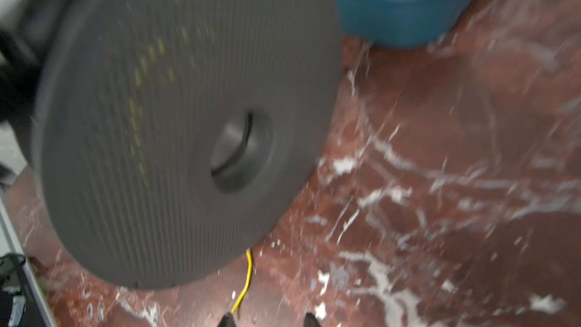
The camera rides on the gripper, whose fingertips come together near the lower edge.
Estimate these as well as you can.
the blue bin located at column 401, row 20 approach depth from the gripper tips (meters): 0.19
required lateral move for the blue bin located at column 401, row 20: right
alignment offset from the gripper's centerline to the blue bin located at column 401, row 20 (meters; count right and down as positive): [0.12, -0.11]
